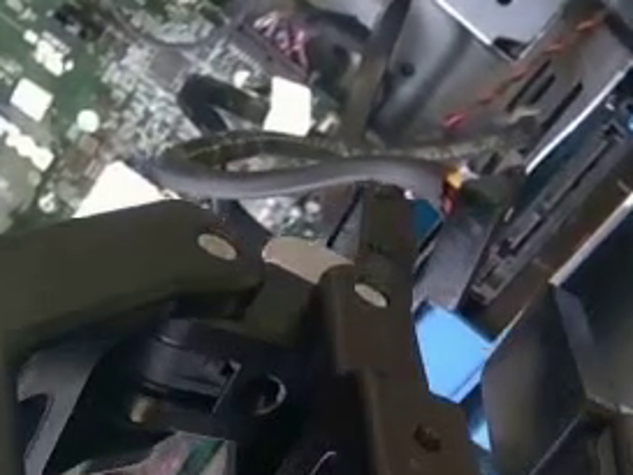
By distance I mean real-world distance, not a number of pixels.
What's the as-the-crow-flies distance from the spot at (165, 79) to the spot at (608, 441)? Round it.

about 28 centimeters

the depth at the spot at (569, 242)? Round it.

about 22 centimeters

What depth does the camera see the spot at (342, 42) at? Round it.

about 34 centimeters

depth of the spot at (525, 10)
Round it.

about 25 centimeters

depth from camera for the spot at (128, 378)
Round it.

about 10 centimeters

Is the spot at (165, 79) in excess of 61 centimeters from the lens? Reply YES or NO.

NO

